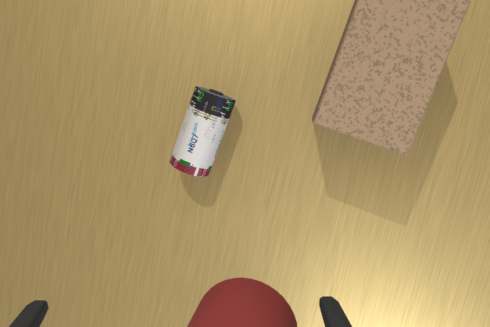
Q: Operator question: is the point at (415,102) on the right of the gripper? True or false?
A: true
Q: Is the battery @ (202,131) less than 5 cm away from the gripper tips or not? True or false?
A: false
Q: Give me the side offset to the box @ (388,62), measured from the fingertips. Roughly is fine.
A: 3 in right
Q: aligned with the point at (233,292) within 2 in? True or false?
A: false
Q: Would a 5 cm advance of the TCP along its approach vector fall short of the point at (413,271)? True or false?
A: true
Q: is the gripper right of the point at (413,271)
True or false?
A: false
